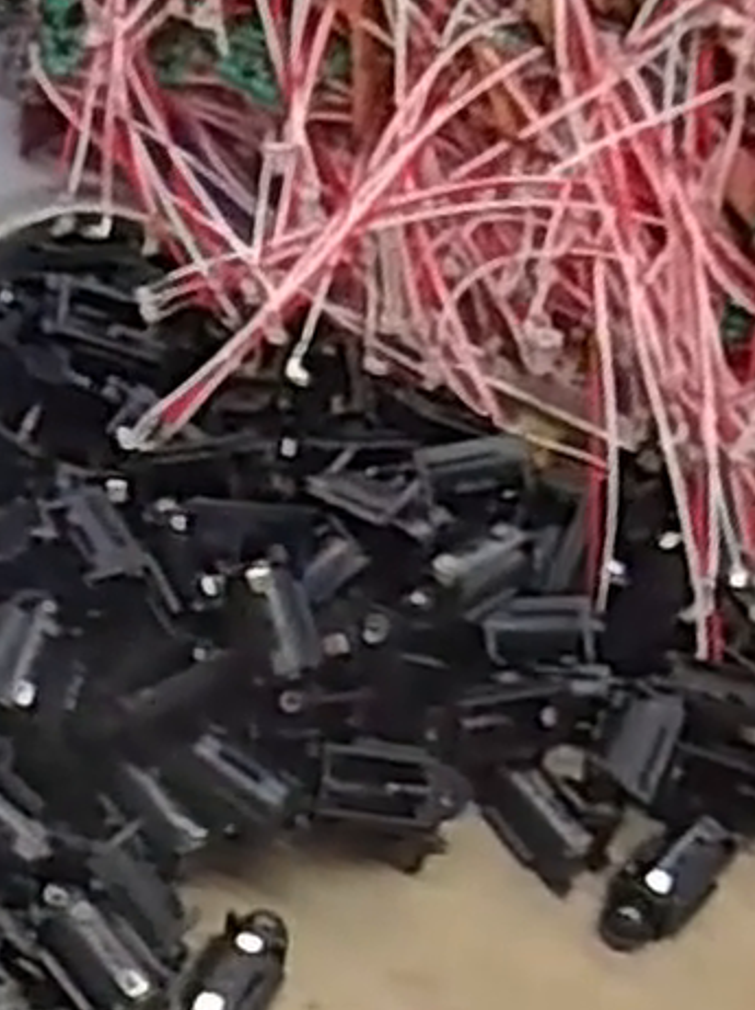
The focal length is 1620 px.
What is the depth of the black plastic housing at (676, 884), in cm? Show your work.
Edges: (717, 822), (609, 948)
Actual size ≈ 3.6 cm
Apparent size = √((717 - 609)² + (948 - 822)²) = 166 px
Depth = focal length × actual size / apparent size = 1620 × 3.6 / 166 = 35.1 cm
